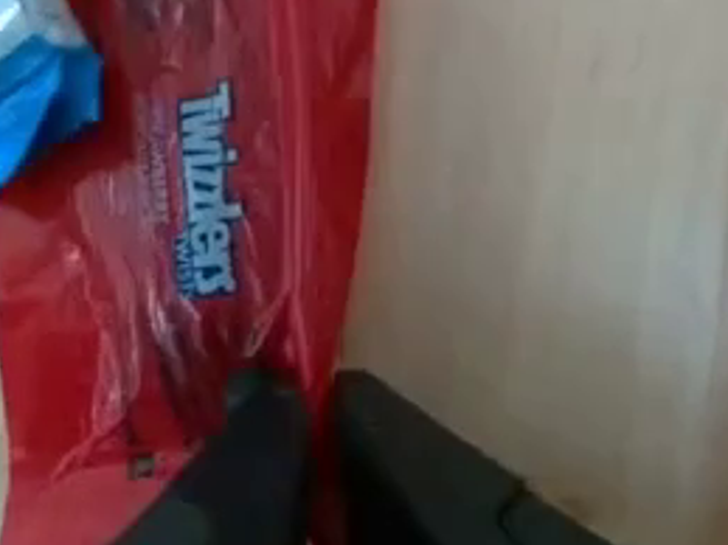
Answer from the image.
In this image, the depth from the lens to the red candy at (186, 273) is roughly 107 millimetres.
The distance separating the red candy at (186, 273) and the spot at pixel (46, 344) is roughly 22 millimetres.
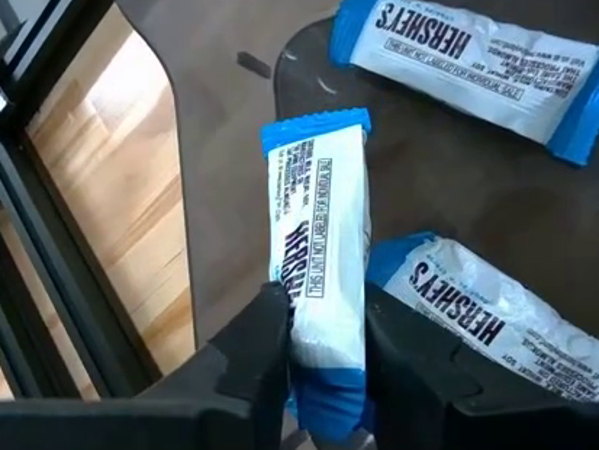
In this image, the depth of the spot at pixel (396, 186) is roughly 171 millimetres.
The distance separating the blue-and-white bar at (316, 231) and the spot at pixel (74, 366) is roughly 196 millimetres.
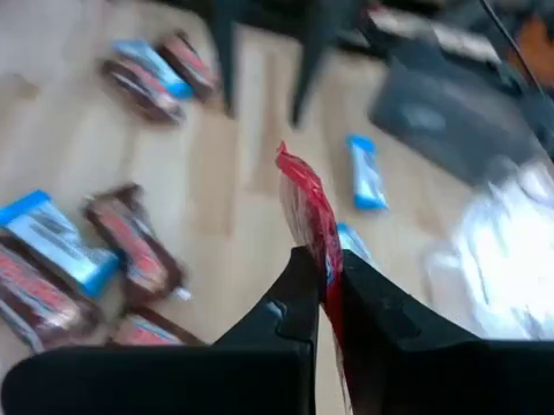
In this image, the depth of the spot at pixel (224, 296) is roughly 270 millimetres.
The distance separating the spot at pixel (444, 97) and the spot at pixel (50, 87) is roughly 382 millimetres.
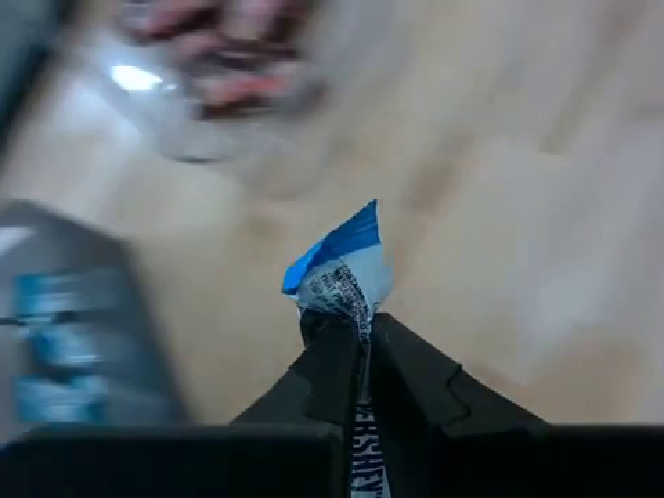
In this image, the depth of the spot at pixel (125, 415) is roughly 273 millimetres.
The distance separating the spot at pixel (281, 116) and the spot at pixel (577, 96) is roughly 185 millimetres.
